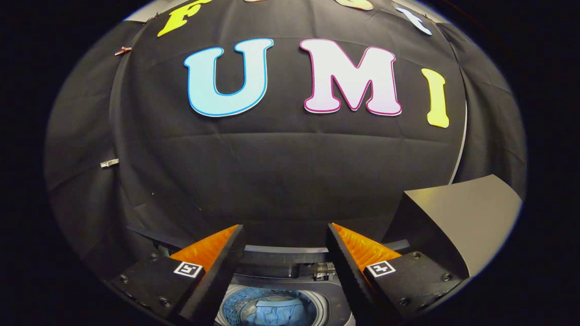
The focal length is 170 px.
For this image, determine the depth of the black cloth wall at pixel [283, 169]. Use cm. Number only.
46

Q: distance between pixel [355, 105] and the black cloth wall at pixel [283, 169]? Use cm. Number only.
28

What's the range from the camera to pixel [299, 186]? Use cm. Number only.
47

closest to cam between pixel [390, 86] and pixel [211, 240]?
pixel [211, 240]

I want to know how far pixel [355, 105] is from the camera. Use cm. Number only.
40

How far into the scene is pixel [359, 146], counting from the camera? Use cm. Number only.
43

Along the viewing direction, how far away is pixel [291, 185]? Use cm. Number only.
47

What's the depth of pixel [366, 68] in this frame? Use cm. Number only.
36

